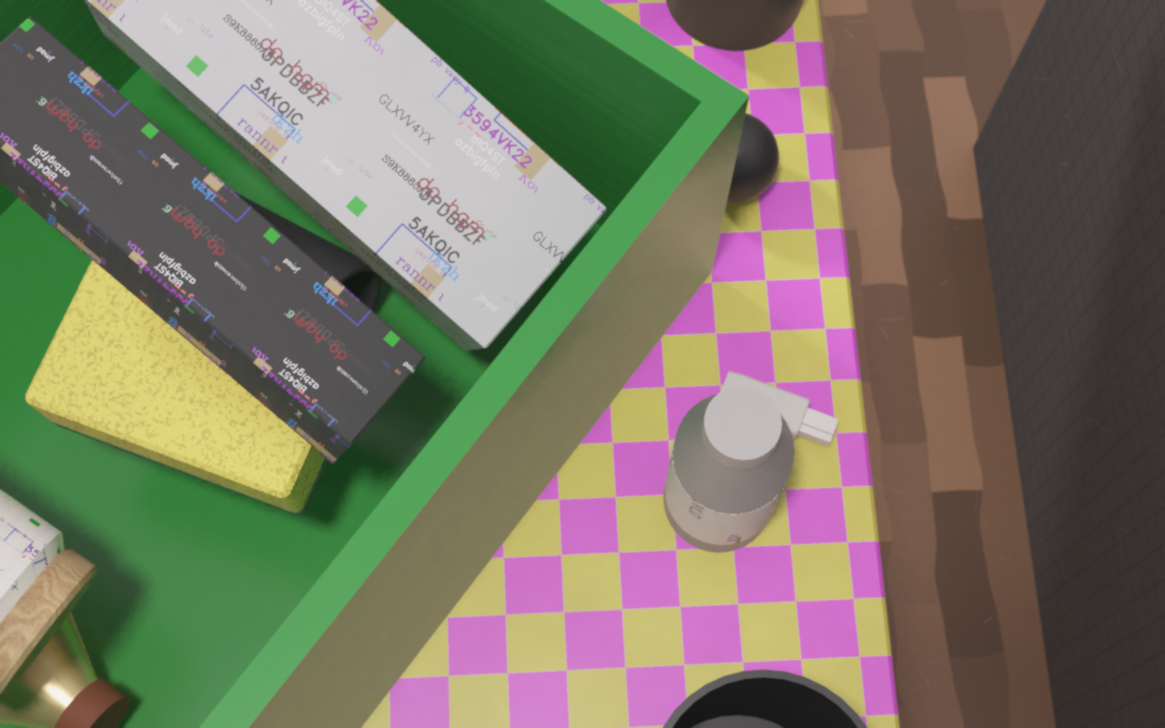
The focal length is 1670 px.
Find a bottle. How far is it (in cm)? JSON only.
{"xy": [727, 470], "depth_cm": 65.8}
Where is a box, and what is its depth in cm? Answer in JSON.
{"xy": [192, 247], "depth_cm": 61.1}
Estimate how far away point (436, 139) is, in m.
0.655
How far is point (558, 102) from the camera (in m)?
0.712
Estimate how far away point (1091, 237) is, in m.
1.243
